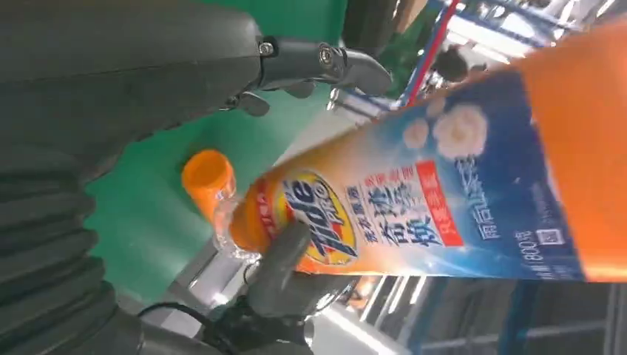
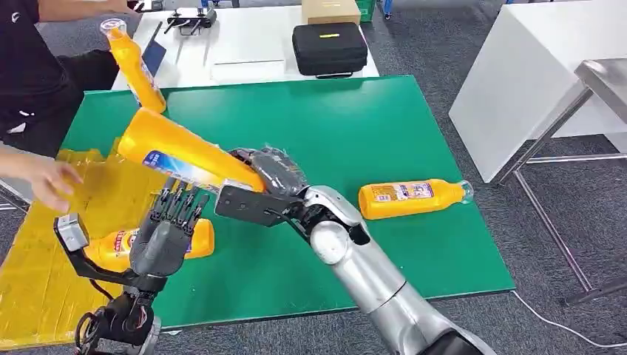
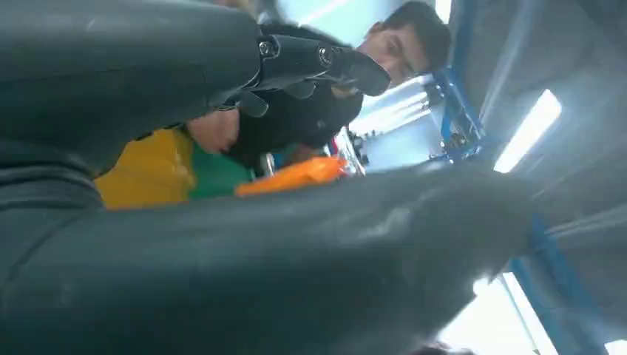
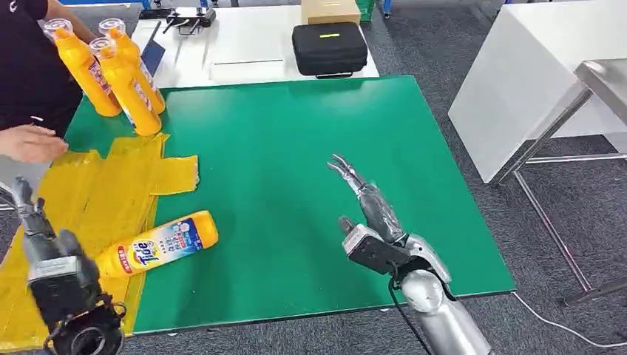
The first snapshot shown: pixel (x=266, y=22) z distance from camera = 48.8 centimeters
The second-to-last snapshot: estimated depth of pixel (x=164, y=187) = 56.0 centimeters
